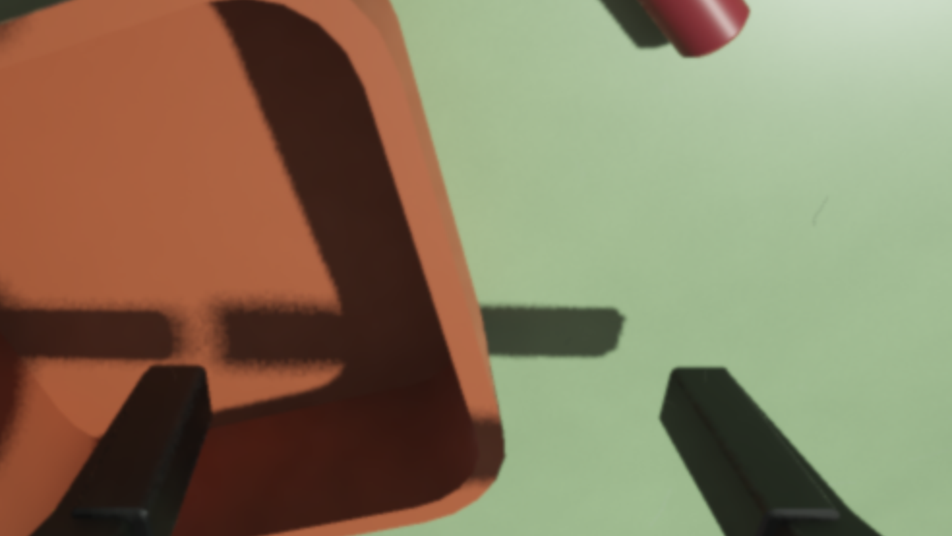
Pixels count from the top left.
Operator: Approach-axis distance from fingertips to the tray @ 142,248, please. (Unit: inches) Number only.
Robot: 0.6
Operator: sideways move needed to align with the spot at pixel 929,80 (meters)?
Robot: 0.079 to the right
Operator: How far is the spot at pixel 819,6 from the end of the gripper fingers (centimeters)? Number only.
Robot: 8.7
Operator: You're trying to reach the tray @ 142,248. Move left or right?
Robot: left
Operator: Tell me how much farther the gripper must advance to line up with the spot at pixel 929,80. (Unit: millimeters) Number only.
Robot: 15
